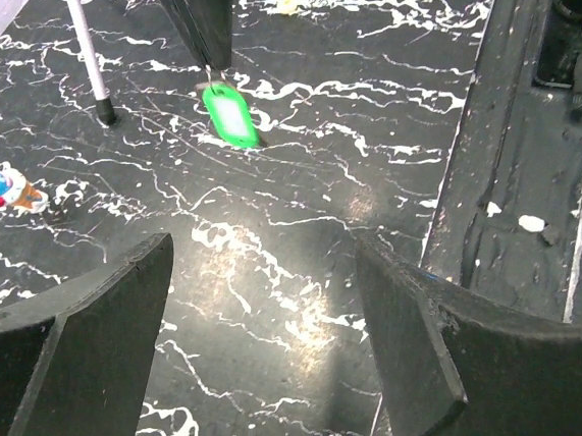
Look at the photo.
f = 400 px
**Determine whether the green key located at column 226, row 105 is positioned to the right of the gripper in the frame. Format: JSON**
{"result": false}

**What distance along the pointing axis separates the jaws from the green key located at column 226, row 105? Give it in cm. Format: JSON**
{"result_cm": 7}

